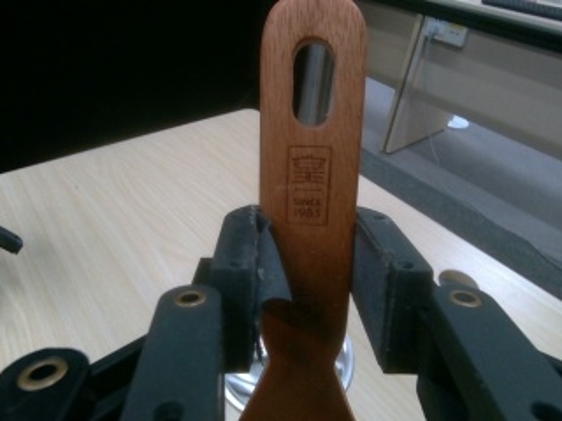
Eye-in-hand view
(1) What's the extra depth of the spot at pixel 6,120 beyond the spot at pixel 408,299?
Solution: It's 29.0in deeper.
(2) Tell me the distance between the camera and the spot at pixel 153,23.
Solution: Somewhere near 37.2in.
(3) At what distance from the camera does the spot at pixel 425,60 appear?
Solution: Maybe 62.7in.
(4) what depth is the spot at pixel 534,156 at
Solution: Roughly 79.4in.
